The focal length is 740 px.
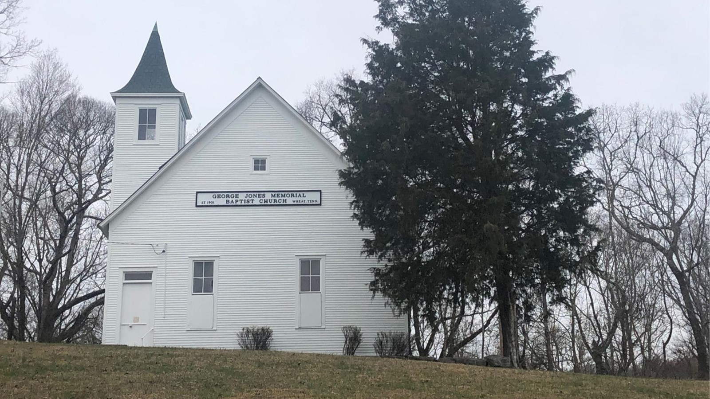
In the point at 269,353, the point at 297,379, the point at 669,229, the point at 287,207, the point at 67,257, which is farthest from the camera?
the point at 67,257

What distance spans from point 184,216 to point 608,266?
17.1 metres

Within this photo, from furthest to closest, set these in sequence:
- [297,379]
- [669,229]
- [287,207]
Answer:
[669,229]
[287,207]
[297,379]

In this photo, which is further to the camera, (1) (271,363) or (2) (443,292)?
(2) (443,292)

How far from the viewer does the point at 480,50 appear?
1859 centimetres

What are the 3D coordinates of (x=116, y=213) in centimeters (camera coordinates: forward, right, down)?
(2212, -712, 43)

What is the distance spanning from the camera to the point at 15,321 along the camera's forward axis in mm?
36031

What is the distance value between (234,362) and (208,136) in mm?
9429

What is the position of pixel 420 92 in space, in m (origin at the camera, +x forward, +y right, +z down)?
(18.83, 1.66, -2.71)

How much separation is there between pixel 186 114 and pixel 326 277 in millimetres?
9021

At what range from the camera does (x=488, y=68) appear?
1844 cm

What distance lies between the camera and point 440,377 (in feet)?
46.8

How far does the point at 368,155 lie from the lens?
18.8 metres

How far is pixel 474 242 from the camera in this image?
17000mm

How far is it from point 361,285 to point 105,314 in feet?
24.6

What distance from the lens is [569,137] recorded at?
18.1 m

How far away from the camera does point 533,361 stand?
30641mm

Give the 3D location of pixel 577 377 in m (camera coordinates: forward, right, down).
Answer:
(15.16, 4.54, 3.63)

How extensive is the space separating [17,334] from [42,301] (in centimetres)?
210

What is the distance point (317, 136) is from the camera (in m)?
22.9

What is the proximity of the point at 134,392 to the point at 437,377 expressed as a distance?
5621 mm

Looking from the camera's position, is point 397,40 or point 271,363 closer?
point 271,363

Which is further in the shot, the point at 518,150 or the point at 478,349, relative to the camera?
the point at 478,349
